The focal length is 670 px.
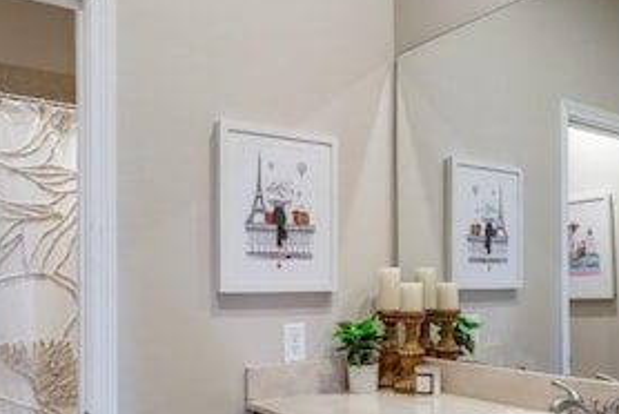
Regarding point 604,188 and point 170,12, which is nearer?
point 604,188

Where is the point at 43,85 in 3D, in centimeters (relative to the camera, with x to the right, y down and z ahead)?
(-111, -50, 313)

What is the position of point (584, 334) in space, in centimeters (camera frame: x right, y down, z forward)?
(74, 34, 169)

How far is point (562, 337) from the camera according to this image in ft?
5.74

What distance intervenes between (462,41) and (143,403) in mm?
1438

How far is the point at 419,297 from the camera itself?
206 cm

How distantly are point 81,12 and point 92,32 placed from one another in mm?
77

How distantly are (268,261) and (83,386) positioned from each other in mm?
602

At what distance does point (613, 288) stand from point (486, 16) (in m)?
0.92

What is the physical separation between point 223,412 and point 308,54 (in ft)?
3.74

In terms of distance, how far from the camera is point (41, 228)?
8.93 feet

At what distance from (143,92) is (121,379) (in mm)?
770

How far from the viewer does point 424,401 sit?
1899mm

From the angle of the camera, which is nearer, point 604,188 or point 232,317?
point 604,188

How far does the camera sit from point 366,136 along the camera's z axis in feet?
7.50

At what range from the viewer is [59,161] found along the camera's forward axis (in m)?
2.79

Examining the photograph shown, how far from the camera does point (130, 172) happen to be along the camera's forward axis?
6.16ft

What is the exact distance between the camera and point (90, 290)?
1.79 meters

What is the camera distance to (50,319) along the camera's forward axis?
2.69 meters

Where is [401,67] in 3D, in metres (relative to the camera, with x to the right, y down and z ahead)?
(0.33, -0.47, 2.35)
